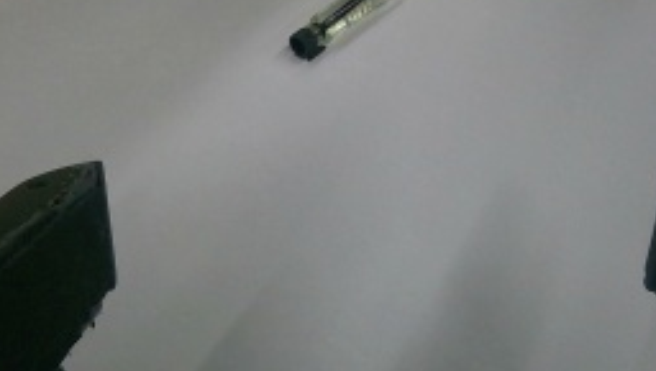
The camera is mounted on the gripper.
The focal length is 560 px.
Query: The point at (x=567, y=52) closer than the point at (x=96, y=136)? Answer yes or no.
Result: No
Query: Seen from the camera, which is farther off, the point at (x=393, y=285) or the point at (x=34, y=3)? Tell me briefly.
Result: Farther: the point at (x=34, y=3)
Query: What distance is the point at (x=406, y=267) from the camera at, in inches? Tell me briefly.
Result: 5.7 in, roughly.
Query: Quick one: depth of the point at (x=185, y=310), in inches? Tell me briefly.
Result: 5.3 in.
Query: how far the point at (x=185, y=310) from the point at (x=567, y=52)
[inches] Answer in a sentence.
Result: I'd say 6.1 in.
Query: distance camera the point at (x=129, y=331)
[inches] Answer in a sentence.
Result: The point at (x=129, y=331) sits about 5.1 in away.
